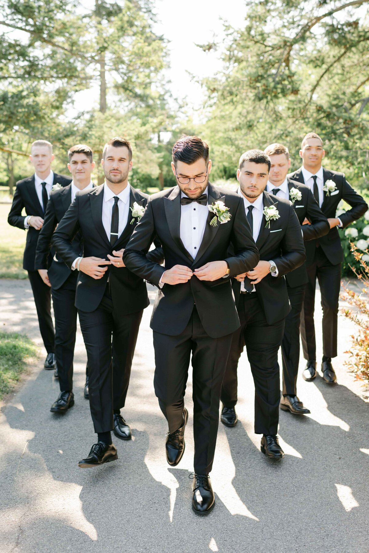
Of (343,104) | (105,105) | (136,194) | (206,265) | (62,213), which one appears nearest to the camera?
(206,265)

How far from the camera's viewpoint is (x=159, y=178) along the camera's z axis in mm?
55031

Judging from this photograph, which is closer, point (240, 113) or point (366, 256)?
point (366, 256)

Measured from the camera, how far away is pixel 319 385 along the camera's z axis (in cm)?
595

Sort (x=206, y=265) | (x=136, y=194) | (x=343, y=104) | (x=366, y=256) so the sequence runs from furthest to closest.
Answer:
1. (x=343, y=104)
2. (x=366, y=256)
3. (x=136, y=194)
4. (x=206, y=265)

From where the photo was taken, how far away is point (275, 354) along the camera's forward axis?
4383 millimetres

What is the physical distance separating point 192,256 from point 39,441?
7.71 ft

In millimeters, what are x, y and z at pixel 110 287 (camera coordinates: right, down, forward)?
(-635, 97, 4363)

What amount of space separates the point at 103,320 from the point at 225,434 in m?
1.60

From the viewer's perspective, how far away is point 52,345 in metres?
6.69

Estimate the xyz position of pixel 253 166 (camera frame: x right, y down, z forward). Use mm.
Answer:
(567, -912, 4176)

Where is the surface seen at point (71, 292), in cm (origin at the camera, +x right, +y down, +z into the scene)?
(-121, 17, 541)

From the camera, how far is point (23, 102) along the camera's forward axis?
1353 centimetres

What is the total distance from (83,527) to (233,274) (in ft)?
6.43

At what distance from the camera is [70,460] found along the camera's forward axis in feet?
13.9

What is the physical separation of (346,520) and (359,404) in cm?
213

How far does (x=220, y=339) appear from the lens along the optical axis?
144 inches

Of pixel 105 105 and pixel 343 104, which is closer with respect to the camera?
pixel 343 104

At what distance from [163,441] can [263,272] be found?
5.96ft

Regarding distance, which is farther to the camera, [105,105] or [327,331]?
[105,105]

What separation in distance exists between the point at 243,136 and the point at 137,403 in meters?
11.6

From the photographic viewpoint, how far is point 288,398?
17.1 ft

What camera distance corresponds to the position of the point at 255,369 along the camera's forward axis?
4410mm
